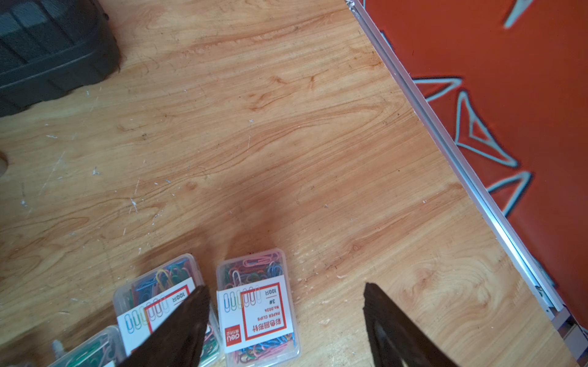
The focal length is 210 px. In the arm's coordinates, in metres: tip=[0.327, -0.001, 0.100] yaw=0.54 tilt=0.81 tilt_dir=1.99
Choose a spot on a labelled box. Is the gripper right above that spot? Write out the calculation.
Labelled box: at (257, 305)
Where the gripper would land: (279, 281)
Offset right in the image ≈ -0.015 m
Offset up in the image ≈ -0.015 m
Image right, in the arm's axes = (cos(yaw), sin(yaw)) = (cos(0.54), sin(0.54)) = (0.858, 0.514)
Image up, in the arm's axes = (-sin(yaw), cos(yaw)) = (-0.514, 0.858)
Move = offset right × image right + offset up × image up = -0.015 × (0.858, 0.514) + (-0.015) × (-0.514, 0.858) = (-0.005, -0.021) m
New position = tip + move = (0.327, -0.001) + (-0.005, -0.021) = (0.322, -0.022) m
Distance to move = √((-0.005)² + (-0.021)²) = 0.022 m
Lined up (within 0.02 m)? 0.022 ≥ 0.02, so no
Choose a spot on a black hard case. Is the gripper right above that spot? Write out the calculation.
Black hard case: at (47, 47)
Where the gripper would land: (279, 281)
Offset right in the image ≈ -0.178 m
Offset up in the image ≈ 0.151 m
Image right, in the arm's axes = (cos(yaw), sin(yaw)) = (cos(0.54), sin(0.54)) = (0.858, 0.514)
Image up, in the arm's axes = (-sin(yaw), cos(yaw)) = (-0.514, 0.858)
Move = offset right × image right + offset up × image up = -0.178 × (0.858, 0.514) + 0.151 × (-0.514, 0.858) = (-0.230, 0.038) m
New position = tip + move = (0.327, -0.001) + (-0.230, 0.038) = (0.097, 0.037) m
Distance to move = √((-0.230)² + 0.038²) = 0.233 m
Lined up (within 0.02 m)? 0.233 ≥ 0.02, so no
